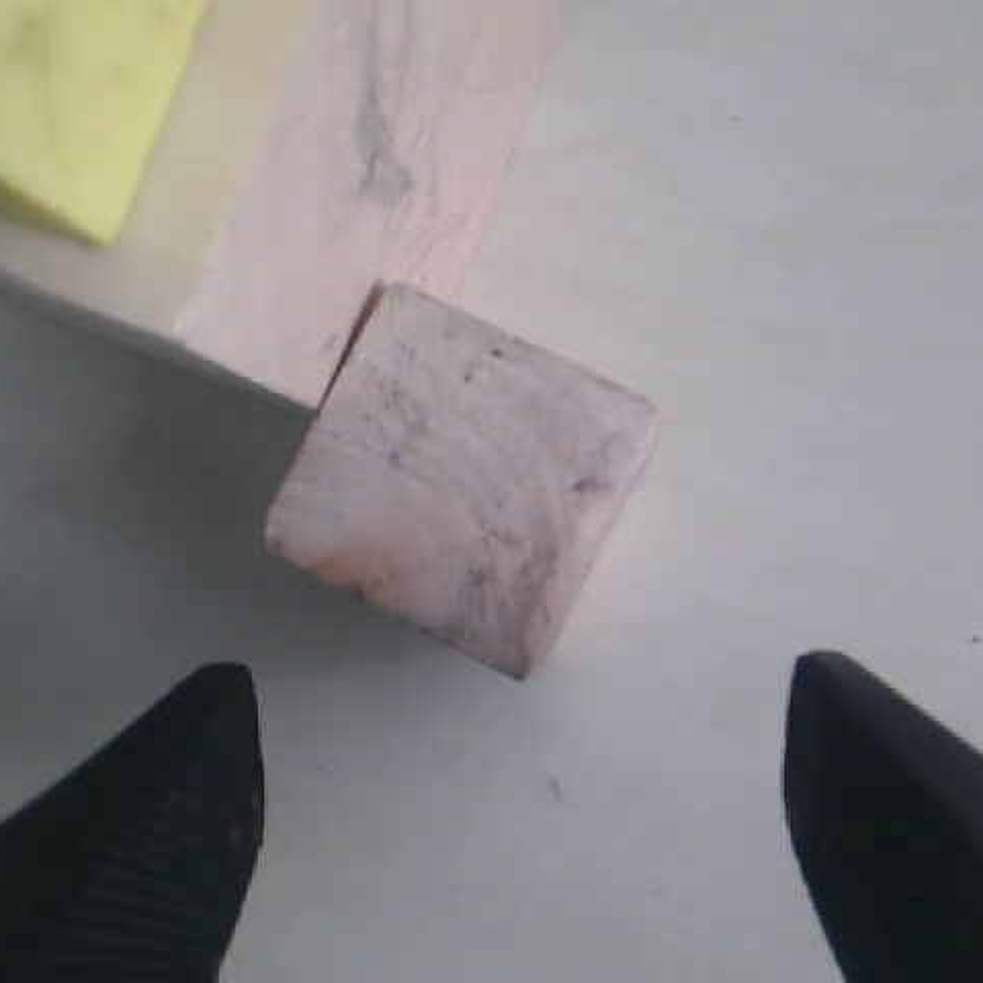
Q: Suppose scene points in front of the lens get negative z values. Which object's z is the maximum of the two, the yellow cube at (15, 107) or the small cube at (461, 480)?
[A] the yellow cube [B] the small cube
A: A
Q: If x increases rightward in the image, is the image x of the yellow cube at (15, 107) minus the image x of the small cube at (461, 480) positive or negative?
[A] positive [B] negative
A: B
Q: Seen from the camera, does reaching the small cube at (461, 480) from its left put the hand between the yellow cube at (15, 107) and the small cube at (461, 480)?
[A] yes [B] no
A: A
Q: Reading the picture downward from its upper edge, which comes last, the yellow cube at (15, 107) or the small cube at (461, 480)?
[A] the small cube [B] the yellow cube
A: A
